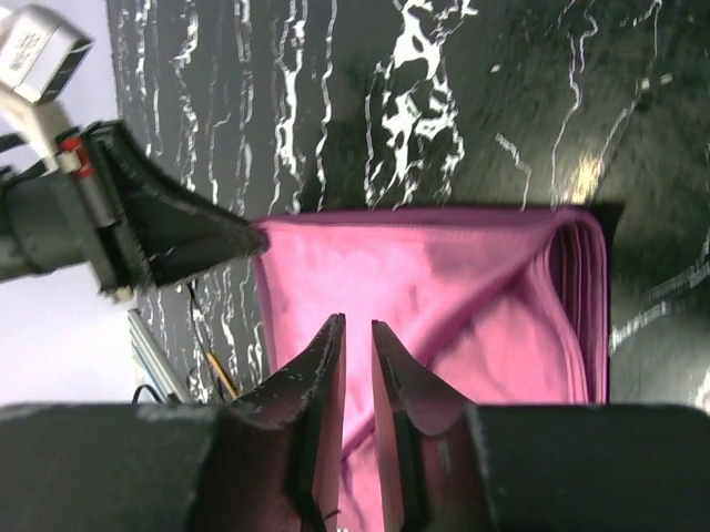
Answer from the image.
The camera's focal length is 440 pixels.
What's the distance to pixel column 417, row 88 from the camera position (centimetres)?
Its depth is about 19.8 centimetres.
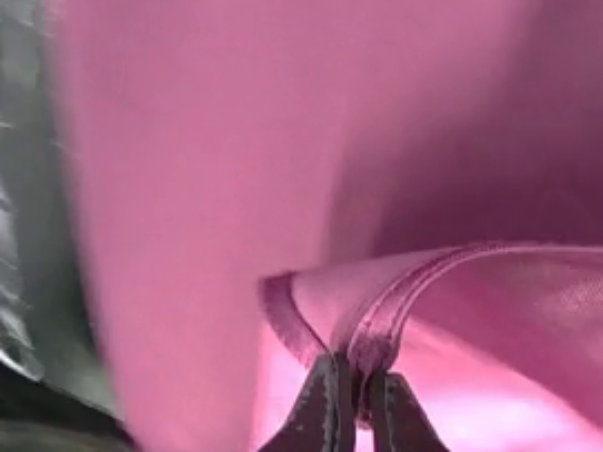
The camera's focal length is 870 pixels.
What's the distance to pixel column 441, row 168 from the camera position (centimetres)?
Its depth is about 20.5 centimetres.
